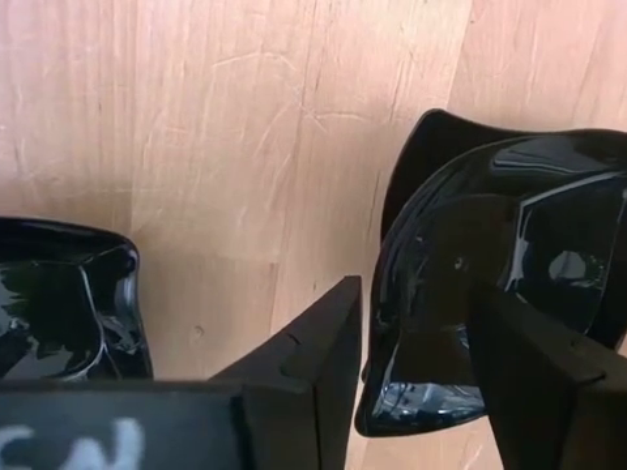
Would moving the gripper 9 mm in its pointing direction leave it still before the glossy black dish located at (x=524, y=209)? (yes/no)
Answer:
Yes
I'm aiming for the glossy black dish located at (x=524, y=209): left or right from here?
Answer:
Right
